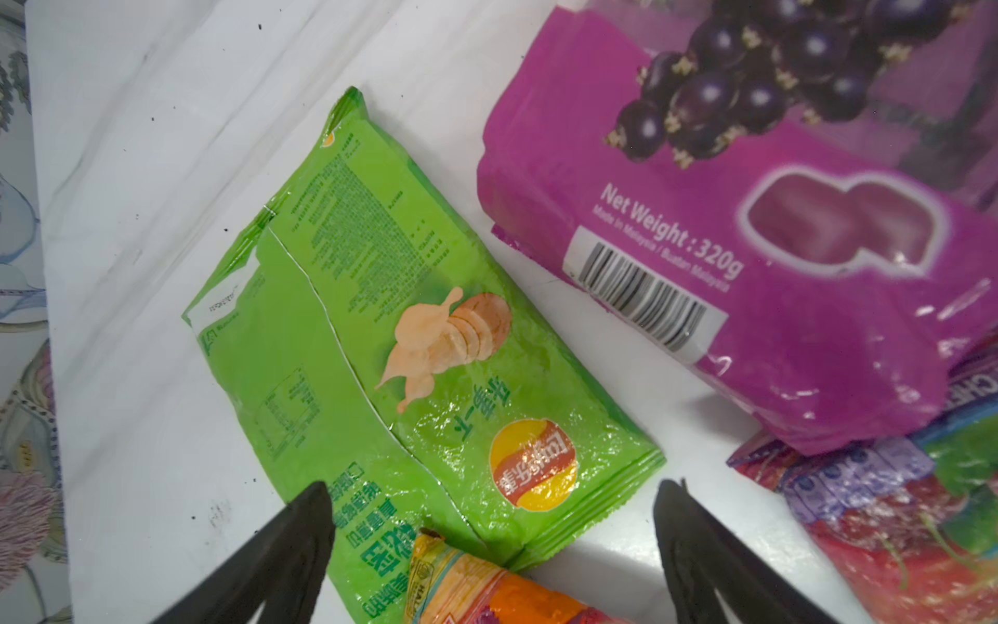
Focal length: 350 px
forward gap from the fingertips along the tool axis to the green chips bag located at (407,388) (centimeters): 6
